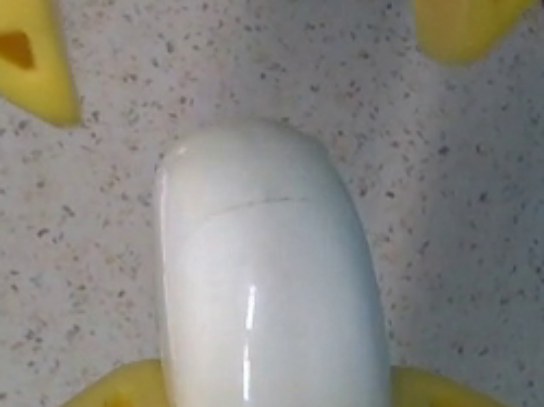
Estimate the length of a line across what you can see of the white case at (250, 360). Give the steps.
Real size ≈ 2.0 cm
Edge pixels: (165, 376), (386, 337)
Apparent size = √((386 − 165)² + (376 − 337)²) = 224 px
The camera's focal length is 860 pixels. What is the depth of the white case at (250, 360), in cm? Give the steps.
Depth = focal length × real size / apparent size = 860 × 2.0 / 224 = 7.7 cm
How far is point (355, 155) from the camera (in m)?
0.34
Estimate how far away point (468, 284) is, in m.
0.35
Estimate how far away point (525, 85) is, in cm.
36.4
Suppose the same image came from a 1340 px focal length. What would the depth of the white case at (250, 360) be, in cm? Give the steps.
Depth = focal length × real size / apparent size = 1340 × 2.0 / 224 = 12.0 cm
